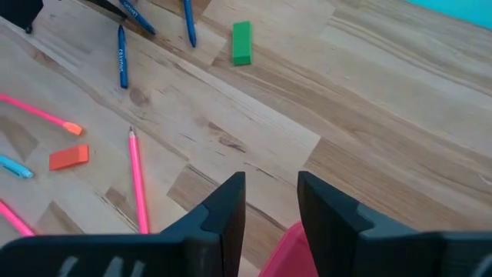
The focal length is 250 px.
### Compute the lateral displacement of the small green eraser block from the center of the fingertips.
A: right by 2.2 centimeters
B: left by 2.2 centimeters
B

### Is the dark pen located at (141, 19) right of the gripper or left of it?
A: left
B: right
A

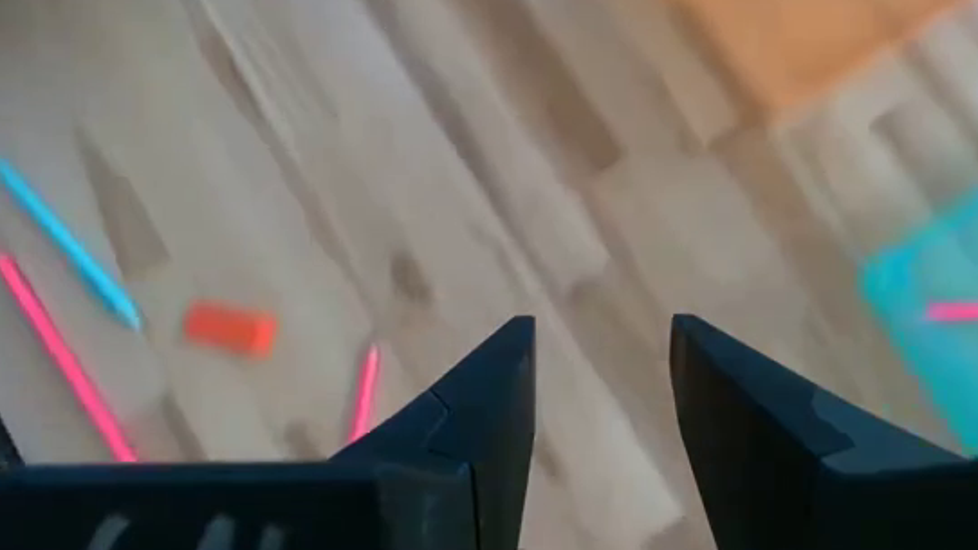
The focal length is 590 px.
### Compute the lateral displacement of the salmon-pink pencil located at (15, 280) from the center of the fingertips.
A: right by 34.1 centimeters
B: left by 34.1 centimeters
B

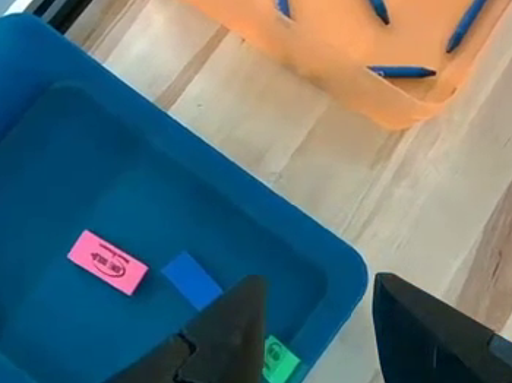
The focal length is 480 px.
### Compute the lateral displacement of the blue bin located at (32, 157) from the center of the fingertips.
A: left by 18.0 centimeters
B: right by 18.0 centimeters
A

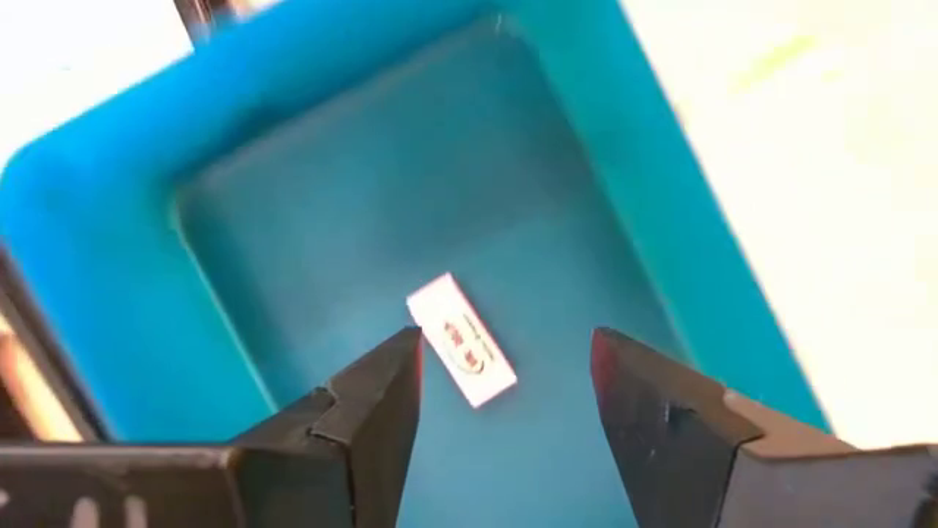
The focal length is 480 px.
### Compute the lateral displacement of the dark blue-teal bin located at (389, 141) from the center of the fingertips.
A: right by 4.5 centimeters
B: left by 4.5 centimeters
B

